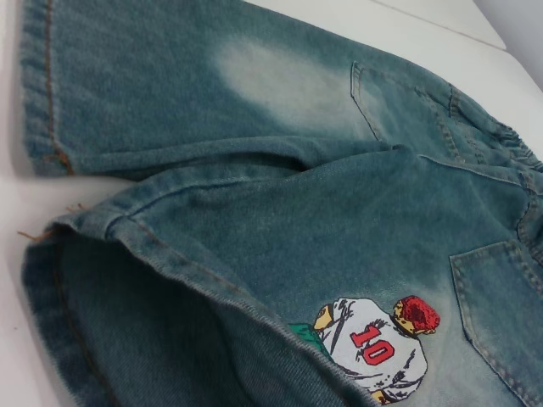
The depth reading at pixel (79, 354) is 18.4 cm.
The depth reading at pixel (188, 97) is 29.9 cm.
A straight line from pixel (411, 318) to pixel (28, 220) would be 20.1 cm long.
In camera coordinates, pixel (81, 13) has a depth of 28.7 cm.
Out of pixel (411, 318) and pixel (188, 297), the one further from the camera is pixel (411, 318).
